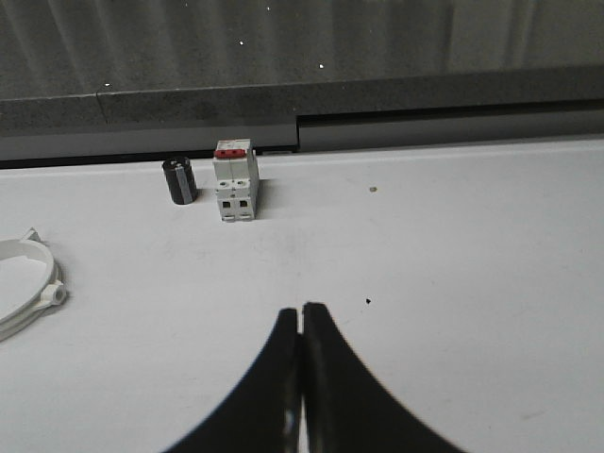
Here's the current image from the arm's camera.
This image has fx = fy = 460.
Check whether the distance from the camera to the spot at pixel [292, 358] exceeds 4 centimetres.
yes
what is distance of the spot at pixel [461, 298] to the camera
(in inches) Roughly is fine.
approximately 15 inches
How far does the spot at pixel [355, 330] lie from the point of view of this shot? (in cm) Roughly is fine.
approximately 36 centimetres
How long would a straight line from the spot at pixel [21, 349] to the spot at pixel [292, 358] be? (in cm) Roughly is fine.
approximately 37 centimetres
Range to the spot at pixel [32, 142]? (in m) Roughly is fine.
approximately 0.60 metres
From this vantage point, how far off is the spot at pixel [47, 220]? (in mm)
approximately 518 millimetres
